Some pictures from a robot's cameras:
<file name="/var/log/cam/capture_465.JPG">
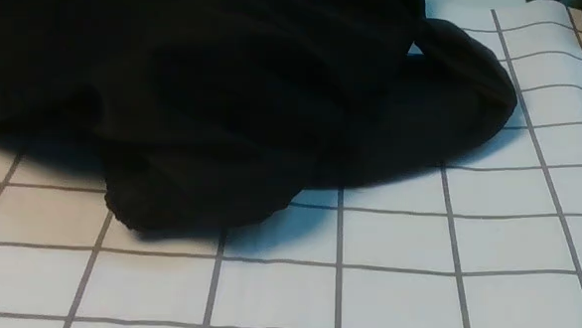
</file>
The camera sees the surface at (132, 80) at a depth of 31.5 centimeters.
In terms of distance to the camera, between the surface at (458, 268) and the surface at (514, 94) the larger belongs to the surface at (514, 94).
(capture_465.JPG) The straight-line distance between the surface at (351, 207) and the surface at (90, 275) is 11.2 centimeters.
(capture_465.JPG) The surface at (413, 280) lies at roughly 34.5 centimeters from the camera.
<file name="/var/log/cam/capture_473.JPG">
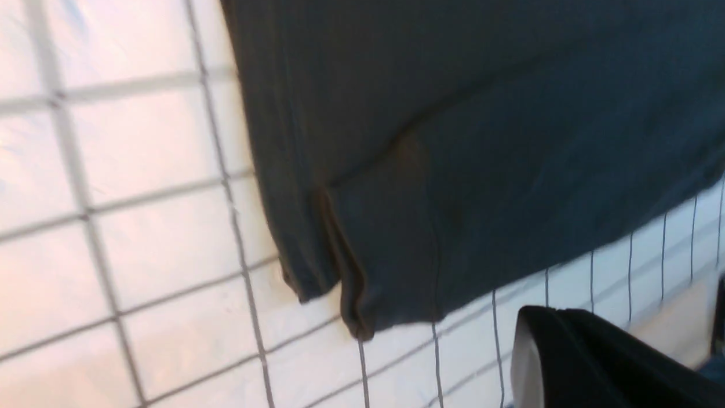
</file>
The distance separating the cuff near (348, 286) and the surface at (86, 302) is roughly 11.4 centimeters.
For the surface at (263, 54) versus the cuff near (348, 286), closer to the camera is the surface at (263, 54).
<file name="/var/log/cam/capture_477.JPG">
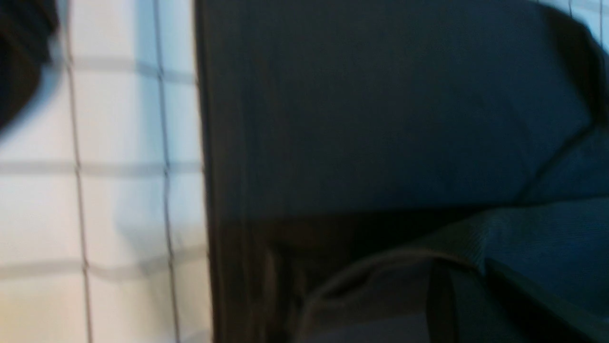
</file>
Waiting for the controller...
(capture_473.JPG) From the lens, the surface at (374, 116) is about 24.4 centimeters away.
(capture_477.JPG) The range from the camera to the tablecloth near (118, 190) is 19.0 centimeters.
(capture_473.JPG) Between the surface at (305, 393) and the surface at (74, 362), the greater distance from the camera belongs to the surface at (305, 393).
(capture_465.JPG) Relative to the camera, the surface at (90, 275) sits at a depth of 33.9 centimeters.
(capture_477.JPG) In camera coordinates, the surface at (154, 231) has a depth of 19.8 centimeters.
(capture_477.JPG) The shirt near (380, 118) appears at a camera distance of 26.7 centimeters.
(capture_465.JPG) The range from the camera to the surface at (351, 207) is 38.4 centimeters.
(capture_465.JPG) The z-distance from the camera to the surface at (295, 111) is 33.9 centimeters.
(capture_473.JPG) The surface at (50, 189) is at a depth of 17.7 centimeters.
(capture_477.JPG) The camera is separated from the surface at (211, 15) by 20.9 centimeters.
